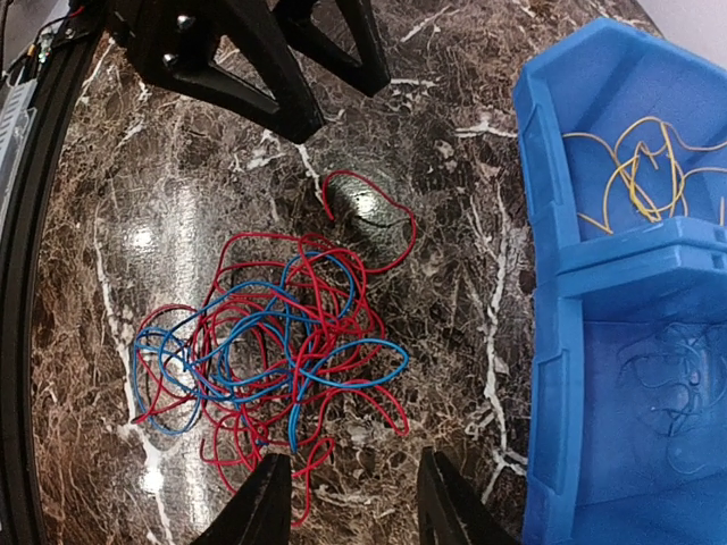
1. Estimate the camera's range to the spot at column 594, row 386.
Roughly 216 mm
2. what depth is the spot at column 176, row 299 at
Roughly 237 mm
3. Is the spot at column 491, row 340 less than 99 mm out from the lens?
No
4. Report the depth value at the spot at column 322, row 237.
Roughly 248 mm
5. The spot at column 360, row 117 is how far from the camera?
Roughly 277 mm
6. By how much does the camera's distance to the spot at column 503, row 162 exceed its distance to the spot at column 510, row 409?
Roughly 49 mm
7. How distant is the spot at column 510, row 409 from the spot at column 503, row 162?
Roughly 173 mm
